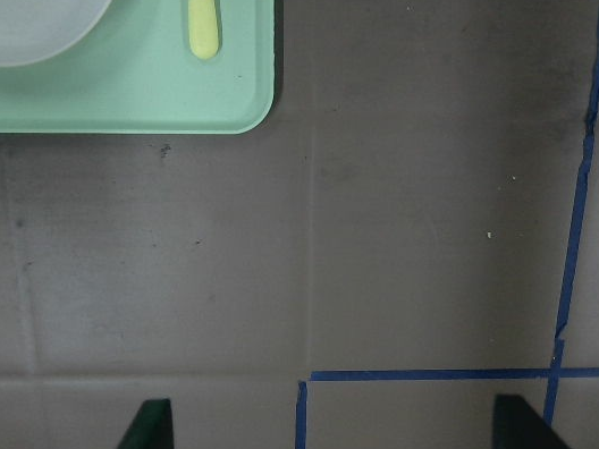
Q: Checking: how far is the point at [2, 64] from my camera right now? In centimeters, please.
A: Around 38.7 centimeters
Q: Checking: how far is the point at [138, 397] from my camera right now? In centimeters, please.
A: Around 48.8 centimeters
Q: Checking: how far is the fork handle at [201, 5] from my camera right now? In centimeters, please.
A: Around 39.7 centimeters
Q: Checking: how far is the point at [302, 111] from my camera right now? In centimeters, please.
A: Around 42.6 centimeters
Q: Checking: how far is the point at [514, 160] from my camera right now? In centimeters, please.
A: Around 44.4 centimeters
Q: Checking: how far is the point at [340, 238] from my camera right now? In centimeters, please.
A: Around 45.6 centimeters
